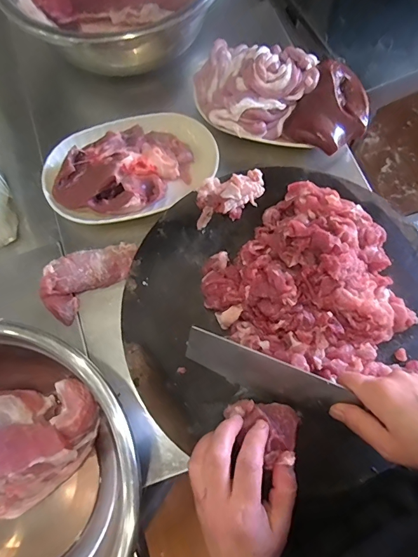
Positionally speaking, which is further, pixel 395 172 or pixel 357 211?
pixel 395 172

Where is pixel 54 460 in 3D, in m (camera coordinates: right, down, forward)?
(-0.135, 0.158, 0.331)

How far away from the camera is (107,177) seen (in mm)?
455

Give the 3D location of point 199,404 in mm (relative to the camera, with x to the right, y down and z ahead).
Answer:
(-9, 126, 380)

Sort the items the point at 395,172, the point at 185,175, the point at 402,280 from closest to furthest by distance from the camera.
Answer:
the point at 402,280
the point at 185,175
the point at 395,172

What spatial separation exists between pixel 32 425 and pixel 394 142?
1.480 m

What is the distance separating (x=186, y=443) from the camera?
14.59 inches

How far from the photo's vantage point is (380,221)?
440mm

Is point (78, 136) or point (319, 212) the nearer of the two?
point (319, 212)

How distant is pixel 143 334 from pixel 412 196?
1.271m

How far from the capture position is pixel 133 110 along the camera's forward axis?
592 millimetres

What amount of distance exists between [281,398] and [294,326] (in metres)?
0.073

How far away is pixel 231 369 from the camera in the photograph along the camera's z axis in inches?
14.73

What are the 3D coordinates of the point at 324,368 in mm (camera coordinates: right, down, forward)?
(111, 86, 363)

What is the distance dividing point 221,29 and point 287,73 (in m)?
0.215

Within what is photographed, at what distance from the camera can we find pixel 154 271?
42.4 centimetres

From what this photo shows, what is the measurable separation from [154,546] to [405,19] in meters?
1.376

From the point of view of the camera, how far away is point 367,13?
2.521 feet

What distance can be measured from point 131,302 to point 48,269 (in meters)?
0.119

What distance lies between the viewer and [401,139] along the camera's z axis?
55.00 inches

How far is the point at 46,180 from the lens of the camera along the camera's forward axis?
484 mm

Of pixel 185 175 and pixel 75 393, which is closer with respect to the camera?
pixel 75 393

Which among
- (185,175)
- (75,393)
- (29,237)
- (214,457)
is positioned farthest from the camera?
(29,237)
